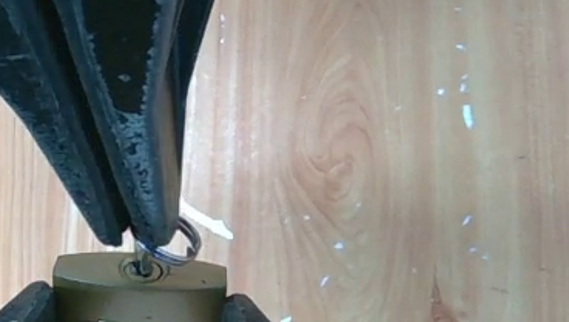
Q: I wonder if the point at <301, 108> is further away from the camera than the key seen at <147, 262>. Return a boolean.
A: true
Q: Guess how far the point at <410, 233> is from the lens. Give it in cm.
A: 25.2 centimeters
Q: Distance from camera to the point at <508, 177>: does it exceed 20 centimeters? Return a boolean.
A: true
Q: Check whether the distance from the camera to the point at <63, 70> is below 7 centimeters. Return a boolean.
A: false
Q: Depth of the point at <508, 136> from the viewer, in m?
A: 0.254 meters
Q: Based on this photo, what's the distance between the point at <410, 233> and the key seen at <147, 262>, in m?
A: 0.138 meters
